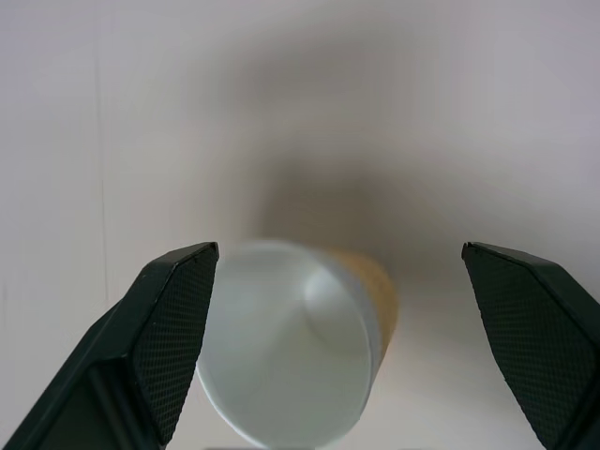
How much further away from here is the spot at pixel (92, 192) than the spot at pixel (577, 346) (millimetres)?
252
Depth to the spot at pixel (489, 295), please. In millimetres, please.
91
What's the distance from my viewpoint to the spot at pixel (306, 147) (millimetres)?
218
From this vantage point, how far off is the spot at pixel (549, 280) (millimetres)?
71
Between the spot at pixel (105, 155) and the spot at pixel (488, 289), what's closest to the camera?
spot at pixel (488, 289)
